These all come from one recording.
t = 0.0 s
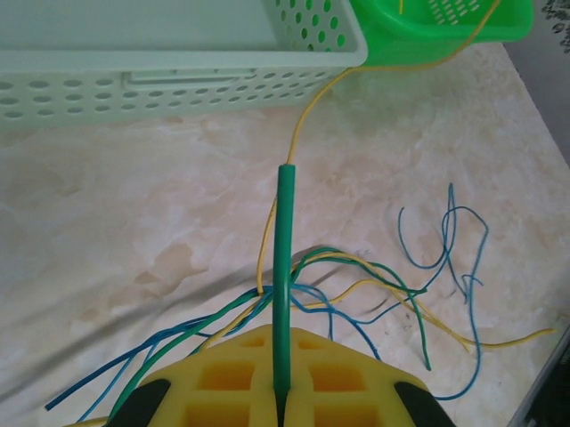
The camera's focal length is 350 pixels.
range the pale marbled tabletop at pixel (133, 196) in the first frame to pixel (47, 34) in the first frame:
12.1 centimeters
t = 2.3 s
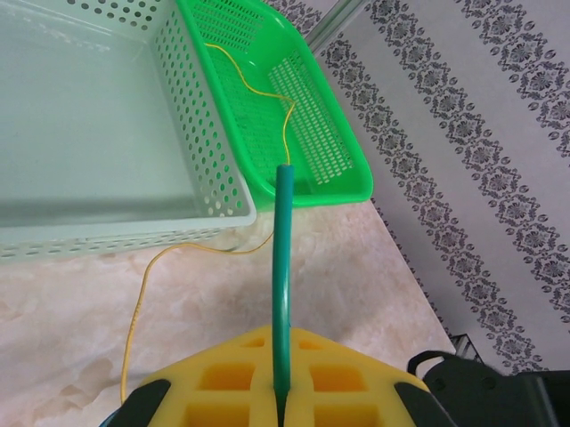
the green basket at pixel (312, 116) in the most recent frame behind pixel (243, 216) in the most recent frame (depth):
24.9 centimeters
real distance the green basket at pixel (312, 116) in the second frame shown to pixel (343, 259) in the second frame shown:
24.5 centimeters
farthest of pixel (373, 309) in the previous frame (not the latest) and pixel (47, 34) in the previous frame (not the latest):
pixel (373, 309) in the previous frame (not the latest)
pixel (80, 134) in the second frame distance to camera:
36.2 centimeters
